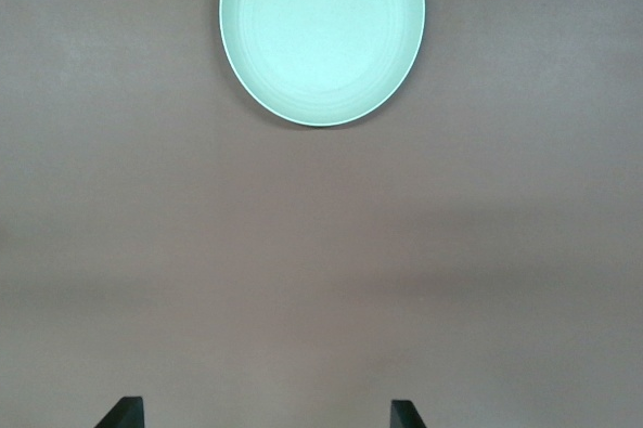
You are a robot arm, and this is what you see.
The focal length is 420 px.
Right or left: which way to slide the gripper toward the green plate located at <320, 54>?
right
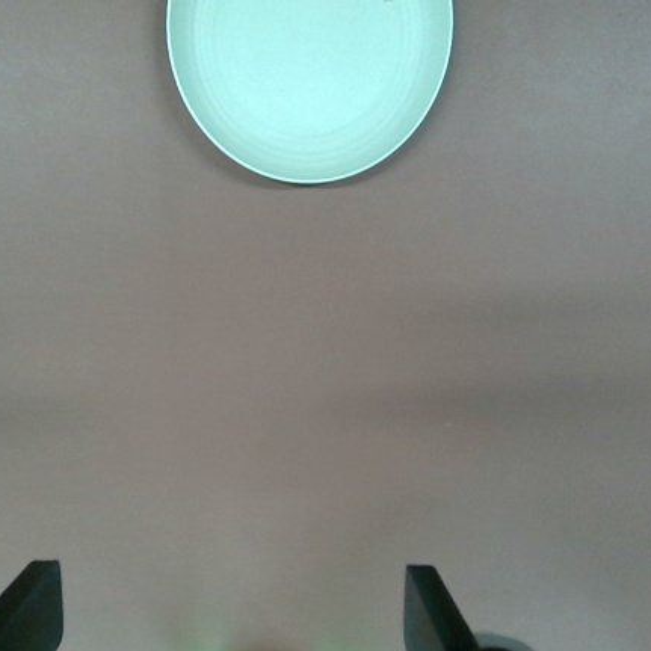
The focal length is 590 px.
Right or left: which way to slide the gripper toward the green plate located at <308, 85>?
right
